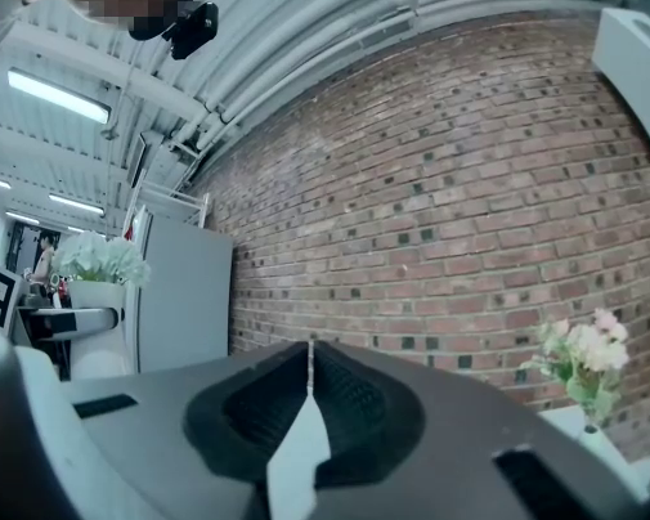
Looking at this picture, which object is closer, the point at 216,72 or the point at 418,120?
the point at 418,120

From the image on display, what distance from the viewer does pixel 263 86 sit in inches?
38.93

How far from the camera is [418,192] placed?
0.641m

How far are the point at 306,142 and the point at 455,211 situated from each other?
2.815 ft

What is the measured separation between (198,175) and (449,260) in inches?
104.32

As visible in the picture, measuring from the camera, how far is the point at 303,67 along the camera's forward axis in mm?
878

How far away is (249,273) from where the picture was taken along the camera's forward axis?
1.101 metres

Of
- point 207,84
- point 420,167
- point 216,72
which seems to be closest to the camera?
point 420,167

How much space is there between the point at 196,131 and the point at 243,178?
3.193 ft

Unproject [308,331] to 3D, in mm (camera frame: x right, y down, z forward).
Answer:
(-70, 310, 819)

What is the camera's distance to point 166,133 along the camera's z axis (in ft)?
5.137

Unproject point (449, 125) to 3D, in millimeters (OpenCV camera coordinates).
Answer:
(497, -510, 585)

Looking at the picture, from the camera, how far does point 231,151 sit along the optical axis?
156.4cm

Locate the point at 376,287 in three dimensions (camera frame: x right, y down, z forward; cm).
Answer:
(18.4, 10.0, 68.6)

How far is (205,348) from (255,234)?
0.705 m

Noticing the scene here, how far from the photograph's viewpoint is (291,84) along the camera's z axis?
3.515ft

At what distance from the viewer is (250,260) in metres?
1.111

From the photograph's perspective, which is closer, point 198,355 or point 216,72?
point 198,355

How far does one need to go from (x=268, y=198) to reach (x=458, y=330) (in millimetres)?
1113

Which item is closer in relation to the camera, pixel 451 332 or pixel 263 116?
pixel 451 332

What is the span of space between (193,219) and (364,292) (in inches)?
69.09

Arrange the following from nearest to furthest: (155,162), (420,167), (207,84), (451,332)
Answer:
(451,332) → (420,167) → (207,84) → (155,162)

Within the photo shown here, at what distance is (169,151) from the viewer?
4.913 feet
